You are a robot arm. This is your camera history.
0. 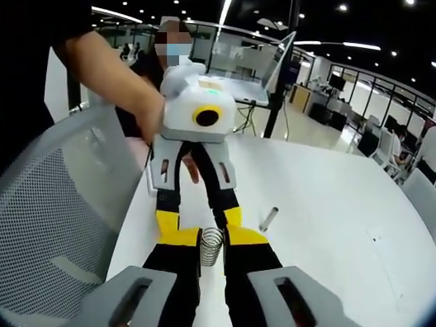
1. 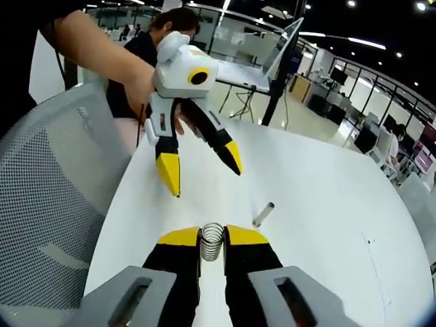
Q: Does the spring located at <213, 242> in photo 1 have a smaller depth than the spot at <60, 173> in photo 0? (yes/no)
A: yes
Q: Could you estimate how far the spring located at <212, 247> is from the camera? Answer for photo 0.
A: 11.6 cm
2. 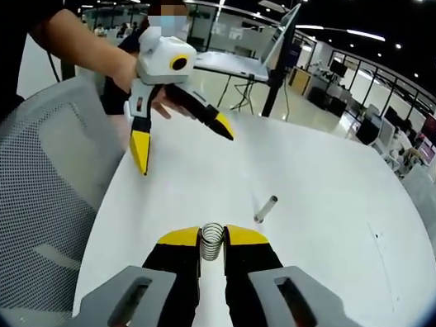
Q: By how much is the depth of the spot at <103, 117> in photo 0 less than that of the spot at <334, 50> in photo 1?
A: 398.2 cm
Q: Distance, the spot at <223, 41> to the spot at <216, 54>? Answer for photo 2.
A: 515.2 cm
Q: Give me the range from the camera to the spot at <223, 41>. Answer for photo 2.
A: 452.4 cm
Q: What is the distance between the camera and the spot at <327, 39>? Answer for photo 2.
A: 412.0 cm
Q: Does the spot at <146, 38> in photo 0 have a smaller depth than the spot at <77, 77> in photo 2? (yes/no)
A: no
